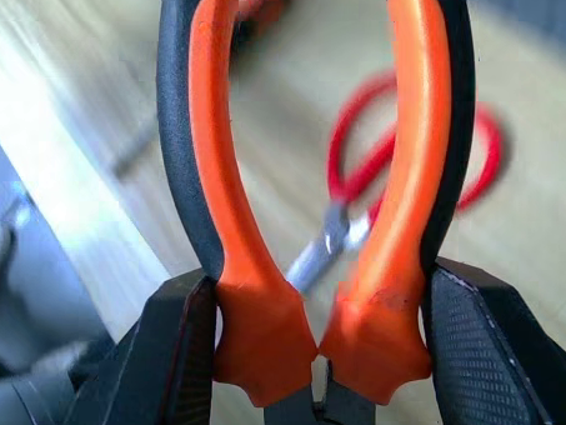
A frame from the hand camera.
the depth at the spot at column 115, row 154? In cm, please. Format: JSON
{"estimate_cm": 34.2}
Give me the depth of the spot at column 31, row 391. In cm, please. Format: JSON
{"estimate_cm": 39.4}
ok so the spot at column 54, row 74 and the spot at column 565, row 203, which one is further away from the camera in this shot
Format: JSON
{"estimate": "spot at column 54, row 74"}
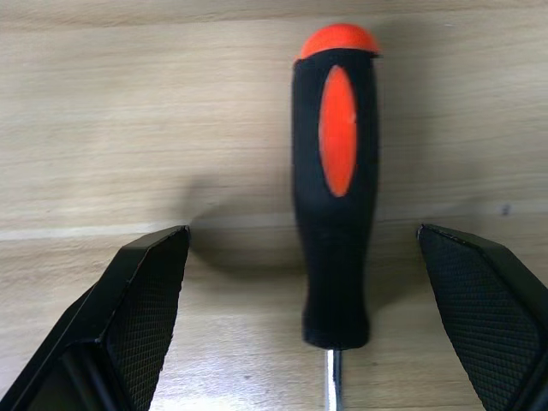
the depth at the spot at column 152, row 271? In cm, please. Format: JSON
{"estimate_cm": 7.5}
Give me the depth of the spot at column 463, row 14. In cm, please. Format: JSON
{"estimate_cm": 10.6}
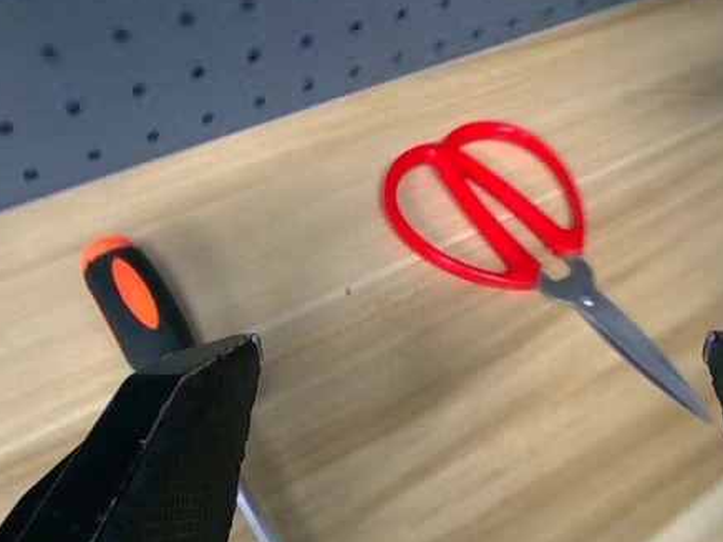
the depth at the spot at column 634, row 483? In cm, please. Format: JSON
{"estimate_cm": 22.1}
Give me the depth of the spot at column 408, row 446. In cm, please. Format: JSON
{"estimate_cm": 22.7}
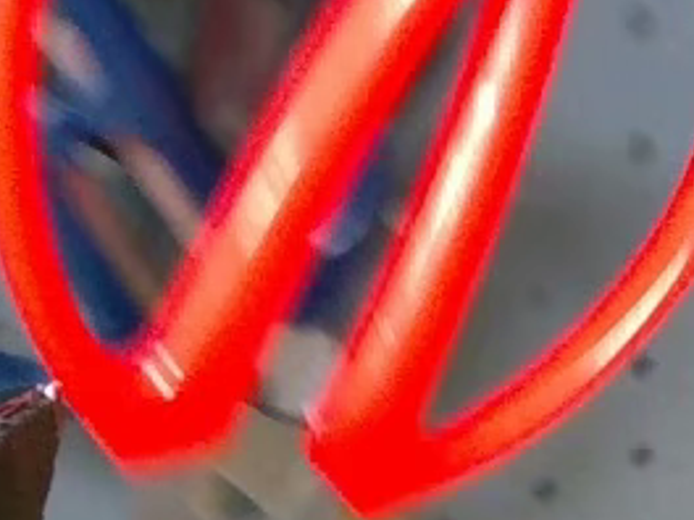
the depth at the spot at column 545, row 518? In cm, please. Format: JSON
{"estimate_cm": 22.8}
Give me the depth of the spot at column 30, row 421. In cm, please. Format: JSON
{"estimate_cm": 9.1}
